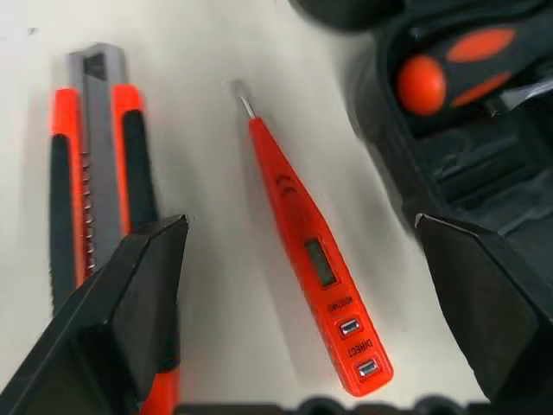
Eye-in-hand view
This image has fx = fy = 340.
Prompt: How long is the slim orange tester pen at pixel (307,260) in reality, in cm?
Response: I'd say 11.4 cm.

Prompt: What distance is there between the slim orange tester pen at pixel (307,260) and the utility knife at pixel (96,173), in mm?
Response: Looks like 76 mm.

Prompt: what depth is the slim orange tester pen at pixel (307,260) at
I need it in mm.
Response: Close to 117 mm.

